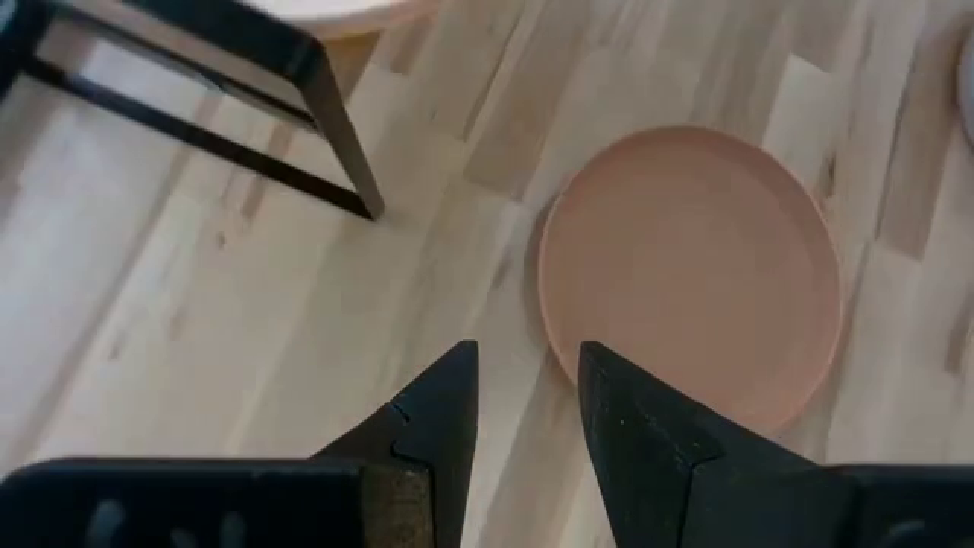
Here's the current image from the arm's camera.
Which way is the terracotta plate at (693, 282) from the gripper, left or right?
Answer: Right.
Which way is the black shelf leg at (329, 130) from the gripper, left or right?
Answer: Left.
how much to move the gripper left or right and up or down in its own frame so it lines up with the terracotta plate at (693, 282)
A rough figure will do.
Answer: 11 centimeters to the right; 5 centimeters down.
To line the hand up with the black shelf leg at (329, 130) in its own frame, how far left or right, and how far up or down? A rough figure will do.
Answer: 5 centimeters to the left; 5 centimeters up.
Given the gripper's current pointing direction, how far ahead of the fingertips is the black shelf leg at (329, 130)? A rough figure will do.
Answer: 5 centimeters.
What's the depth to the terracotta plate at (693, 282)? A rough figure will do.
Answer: 30 centimeters.
